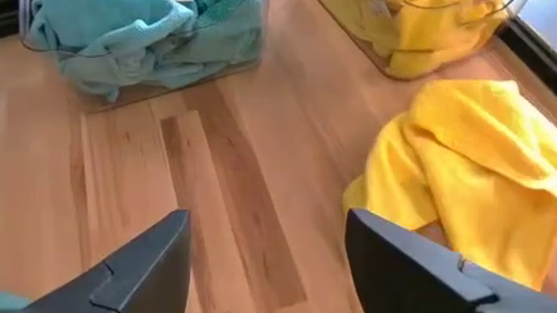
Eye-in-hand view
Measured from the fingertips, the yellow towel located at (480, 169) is 0.327 m away.
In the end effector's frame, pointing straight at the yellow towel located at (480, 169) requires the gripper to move down.
